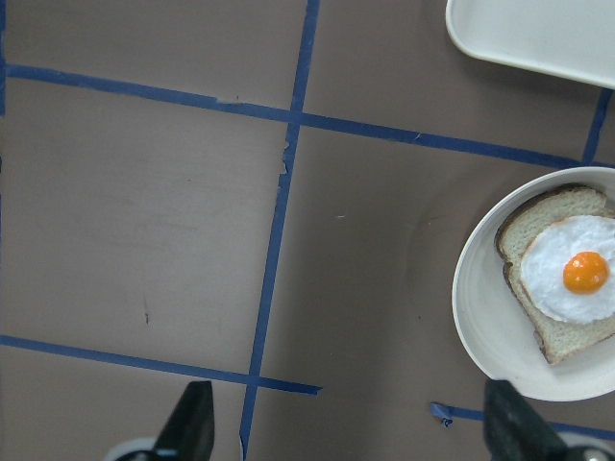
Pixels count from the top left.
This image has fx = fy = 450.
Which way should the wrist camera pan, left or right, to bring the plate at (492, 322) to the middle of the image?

Right

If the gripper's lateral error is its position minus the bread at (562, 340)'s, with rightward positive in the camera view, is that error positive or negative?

Negative

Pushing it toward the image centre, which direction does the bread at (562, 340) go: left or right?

Left

